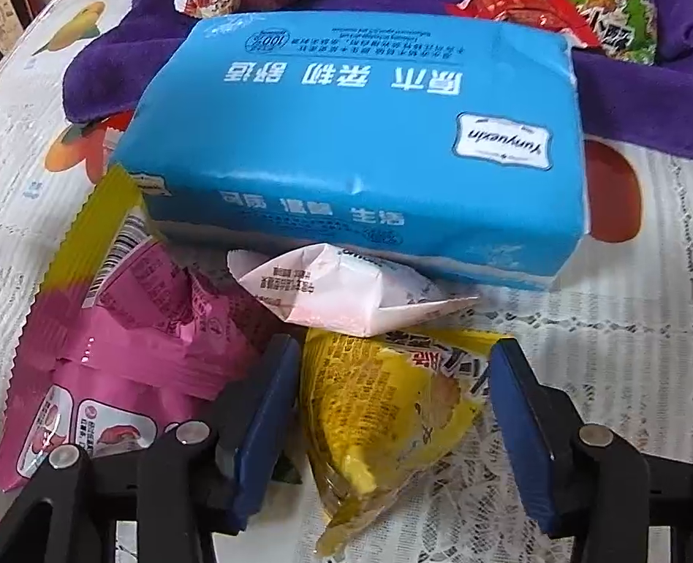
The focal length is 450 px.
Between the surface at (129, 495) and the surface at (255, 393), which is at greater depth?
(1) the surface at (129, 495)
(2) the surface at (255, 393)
(2)
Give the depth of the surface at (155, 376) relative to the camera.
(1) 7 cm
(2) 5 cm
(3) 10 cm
(3)
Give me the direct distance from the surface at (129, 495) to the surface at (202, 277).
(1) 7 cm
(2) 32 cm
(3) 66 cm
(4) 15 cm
(1)
